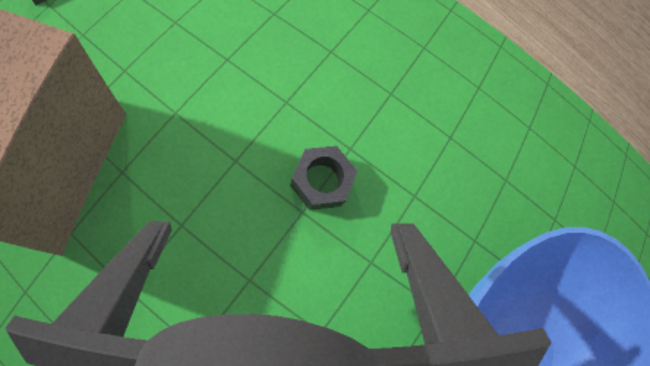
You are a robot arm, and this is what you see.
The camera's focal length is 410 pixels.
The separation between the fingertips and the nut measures 11 centimeters.
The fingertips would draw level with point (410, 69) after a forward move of 16 centimeters.
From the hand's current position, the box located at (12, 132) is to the left.
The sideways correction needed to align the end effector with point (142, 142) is 9 centimeters to the left.
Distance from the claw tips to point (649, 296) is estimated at 23 centimeters.
